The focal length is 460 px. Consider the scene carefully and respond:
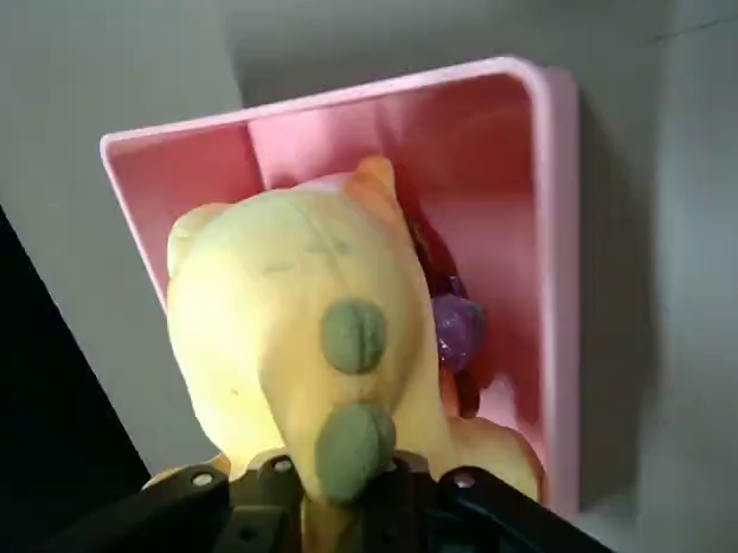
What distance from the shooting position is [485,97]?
235 millimetres

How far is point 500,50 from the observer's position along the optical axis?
0.731 ft

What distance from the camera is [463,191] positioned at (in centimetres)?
26.2

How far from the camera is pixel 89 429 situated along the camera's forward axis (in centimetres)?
75.3

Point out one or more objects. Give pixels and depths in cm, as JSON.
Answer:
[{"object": "yellow doll", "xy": [289, 312], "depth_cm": 13.8}]

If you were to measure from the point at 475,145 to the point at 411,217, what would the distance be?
0.200 ft

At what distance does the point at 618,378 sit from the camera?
0.260 metres

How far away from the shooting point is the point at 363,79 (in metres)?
0.269

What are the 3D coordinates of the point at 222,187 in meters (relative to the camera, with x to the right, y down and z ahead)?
(-0.102, -0.062, 0.320)

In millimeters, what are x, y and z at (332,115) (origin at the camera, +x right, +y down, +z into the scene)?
(-23, -101, 289)

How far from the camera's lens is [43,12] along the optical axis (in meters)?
0.405

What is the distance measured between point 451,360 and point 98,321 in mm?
549

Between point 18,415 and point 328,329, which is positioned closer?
point 328,329

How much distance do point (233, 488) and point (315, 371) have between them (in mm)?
39

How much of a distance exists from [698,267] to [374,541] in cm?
21.5

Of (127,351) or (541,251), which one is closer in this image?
(541,251)

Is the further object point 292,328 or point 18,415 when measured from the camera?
point 18,415

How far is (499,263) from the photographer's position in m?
0.269
